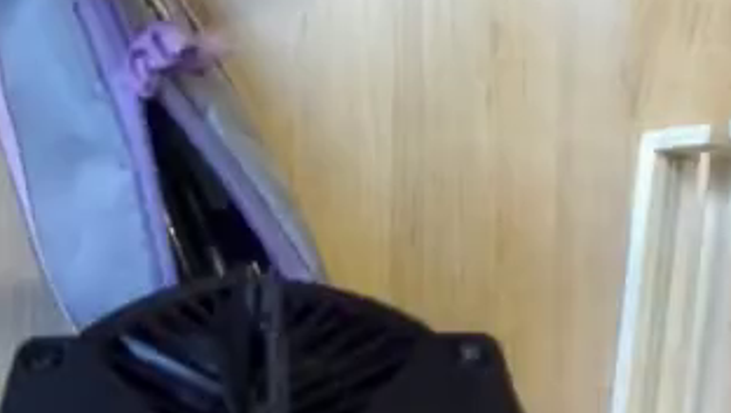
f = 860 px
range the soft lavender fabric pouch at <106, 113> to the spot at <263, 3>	12.8 cm.
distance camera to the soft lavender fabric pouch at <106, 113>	26.3 cm.
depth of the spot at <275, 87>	37.1 cm.
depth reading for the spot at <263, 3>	37.1 cm.
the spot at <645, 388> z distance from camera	44.4 cm.
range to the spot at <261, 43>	36.9 cm.
